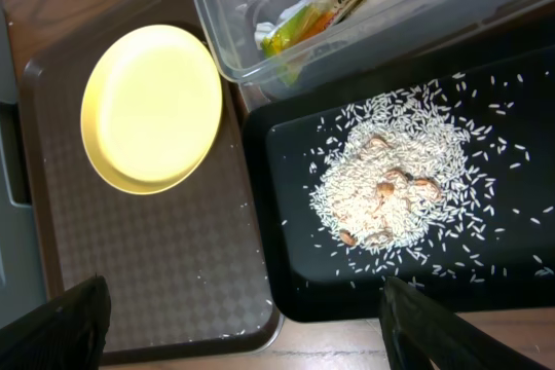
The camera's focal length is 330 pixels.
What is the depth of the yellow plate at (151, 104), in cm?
36.6
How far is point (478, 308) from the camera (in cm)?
24.7
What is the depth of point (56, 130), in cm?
43.8
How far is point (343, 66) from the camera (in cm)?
27.4
